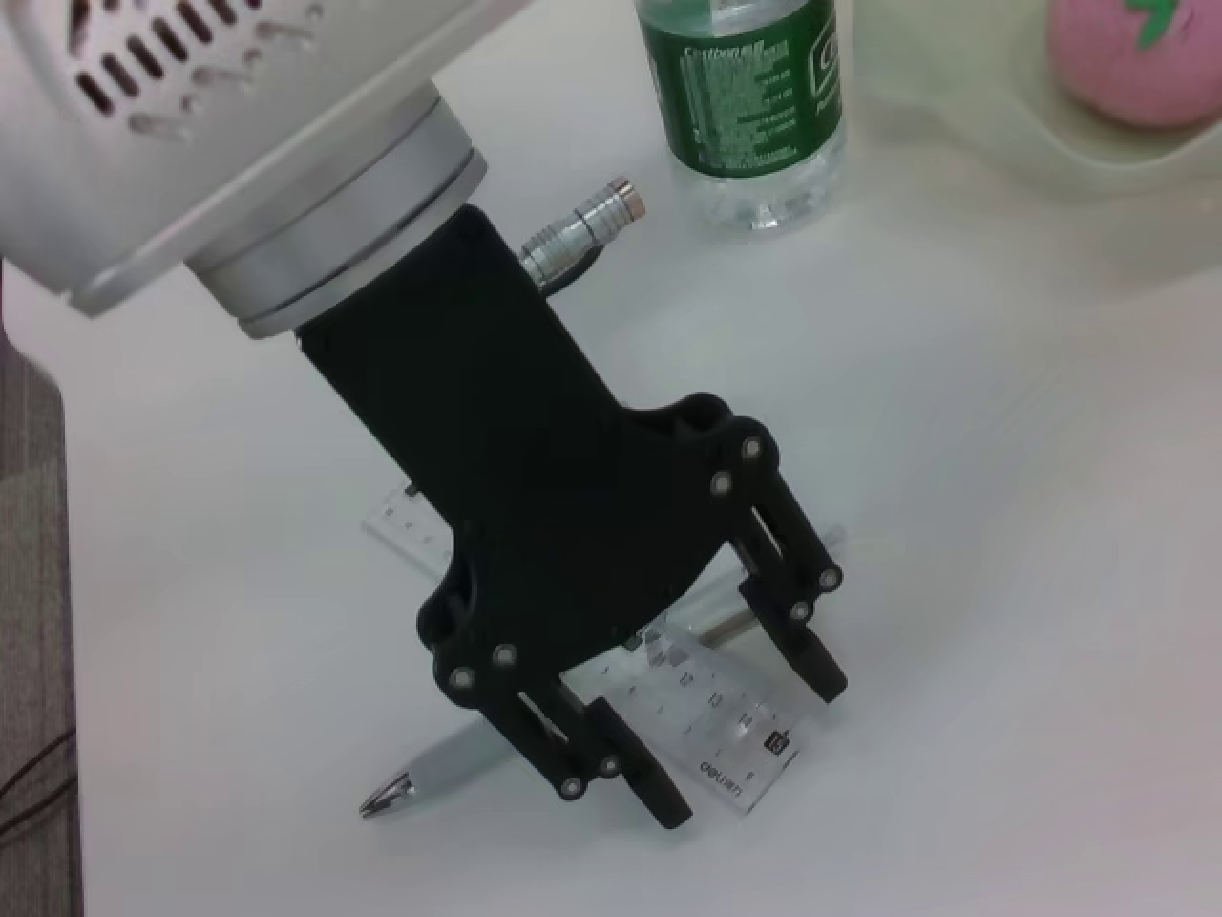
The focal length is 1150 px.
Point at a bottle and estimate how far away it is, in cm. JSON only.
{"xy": [745, 96], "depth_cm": 34.9}
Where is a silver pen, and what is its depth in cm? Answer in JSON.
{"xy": [451, 767], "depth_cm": 30.8}
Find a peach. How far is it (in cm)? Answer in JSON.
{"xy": [1142, 60], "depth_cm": 35.5}
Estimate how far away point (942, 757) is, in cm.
28.8
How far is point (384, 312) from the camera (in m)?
0.20
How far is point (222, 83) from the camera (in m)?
0.16
